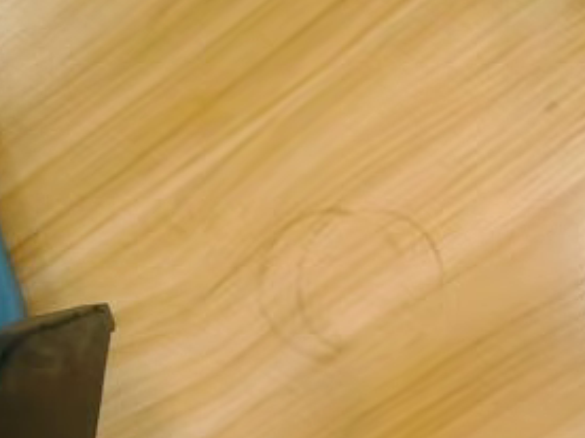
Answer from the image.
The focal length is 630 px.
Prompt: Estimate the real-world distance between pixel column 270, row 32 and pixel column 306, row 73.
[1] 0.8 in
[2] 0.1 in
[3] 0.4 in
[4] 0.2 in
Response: 1

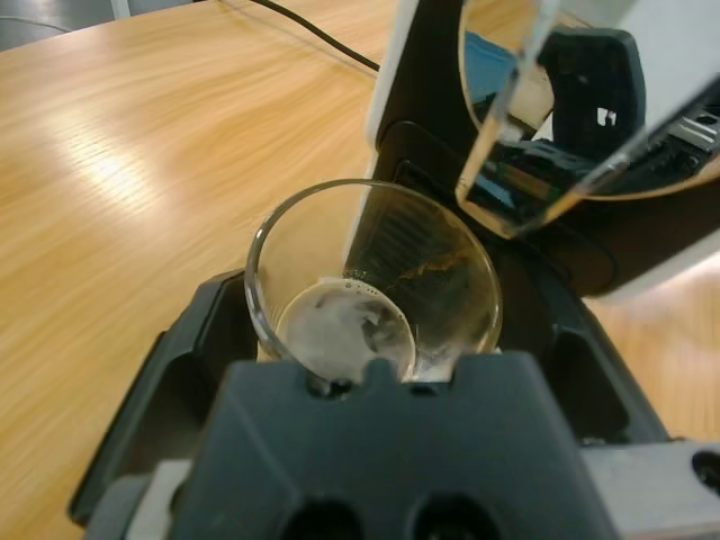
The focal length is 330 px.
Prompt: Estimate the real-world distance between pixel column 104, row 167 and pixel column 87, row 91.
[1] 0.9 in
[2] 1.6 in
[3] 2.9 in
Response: 3

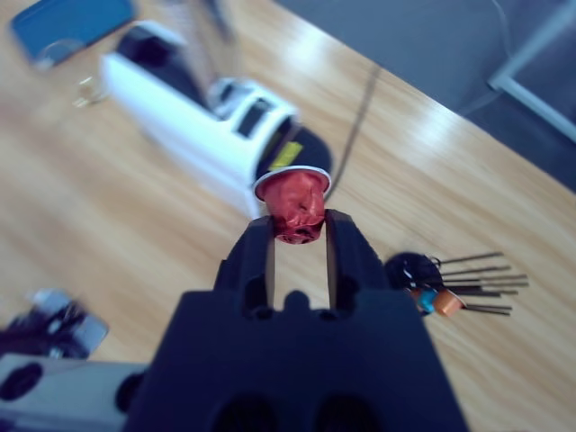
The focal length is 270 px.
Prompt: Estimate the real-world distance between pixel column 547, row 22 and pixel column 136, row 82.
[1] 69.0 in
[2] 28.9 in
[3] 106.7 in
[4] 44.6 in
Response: 1

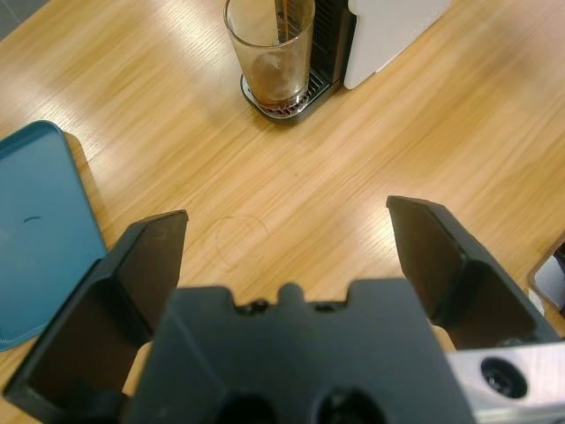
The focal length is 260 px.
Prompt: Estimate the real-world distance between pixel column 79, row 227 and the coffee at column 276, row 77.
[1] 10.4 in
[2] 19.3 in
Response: 1

